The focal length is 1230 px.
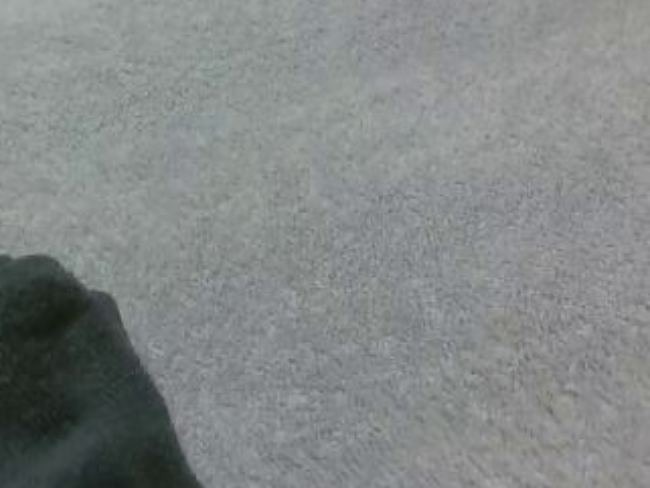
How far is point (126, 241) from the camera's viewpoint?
44.8 cm

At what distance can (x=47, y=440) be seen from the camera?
343mm

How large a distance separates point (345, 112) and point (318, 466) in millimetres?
162

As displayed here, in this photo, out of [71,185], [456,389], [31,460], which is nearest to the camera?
[31,460]

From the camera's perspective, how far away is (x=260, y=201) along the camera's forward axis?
1.495 ft

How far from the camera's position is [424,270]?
1.398 feet

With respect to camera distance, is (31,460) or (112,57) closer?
(31,460)

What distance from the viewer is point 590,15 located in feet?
1.674

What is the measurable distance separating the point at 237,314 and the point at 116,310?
0.042m

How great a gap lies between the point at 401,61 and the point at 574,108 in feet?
0.235

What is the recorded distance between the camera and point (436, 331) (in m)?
0.407

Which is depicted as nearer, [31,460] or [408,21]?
[31,460]

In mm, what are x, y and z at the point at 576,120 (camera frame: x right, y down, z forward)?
(93, -46, 469)

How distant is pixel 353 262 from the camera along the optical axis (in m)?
0.431

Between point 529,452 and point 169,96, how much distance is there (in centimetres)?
21.7

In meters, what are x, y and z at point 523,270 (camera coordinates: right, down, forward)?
(0.067, 0.009, 0.422)

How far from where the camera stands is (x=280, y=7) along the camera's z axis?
1.749 ft

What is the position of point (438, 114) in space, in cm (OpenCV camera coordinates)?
(4.3, -4.9, 47.9)

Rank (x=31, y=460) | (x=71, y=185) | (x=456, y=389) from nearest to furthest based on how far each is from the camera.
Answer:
1. (x=31, y=460)
2. (x=456, y=389)
3. (x=71, y=185)

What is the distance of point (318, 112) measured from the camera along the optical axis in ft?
1.593

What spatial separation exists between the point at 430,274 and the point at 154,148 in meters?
0.126

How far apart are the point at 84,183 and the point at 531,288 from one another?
0.174m

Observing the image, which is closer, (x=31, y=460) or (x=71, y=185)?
(x=31, y=460)
